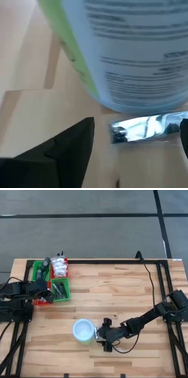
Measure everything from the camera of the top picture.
The sachet at (166,124) from the tub at (152,47), distance (cm)?
7.0
What's the straight distance from the spot at pixel (186,108) over to the spot at pixel (53,94) (cm)?
10.9
How far away from the viewer does the tub at (152,47) sit (cm)?
6.4
distance from camera to the spot at pixel (152,170) (cm)?
10.5
Measured from the camera, is the spot at pixel (134,153) farther than the spot at pixel (66,87)? True or false?
False.
Say the depth of the sachet at (166,124). [cm]
11.3
Please tell me the depth of the spot at pixel (118,160) as seen from the camera. [cm]
11.4
